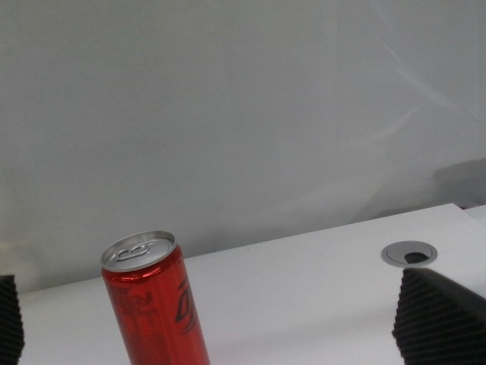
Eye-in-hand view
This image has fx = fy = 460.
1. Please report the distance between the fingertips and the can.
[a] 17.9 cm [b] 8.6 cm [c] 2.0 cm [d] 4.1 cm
a
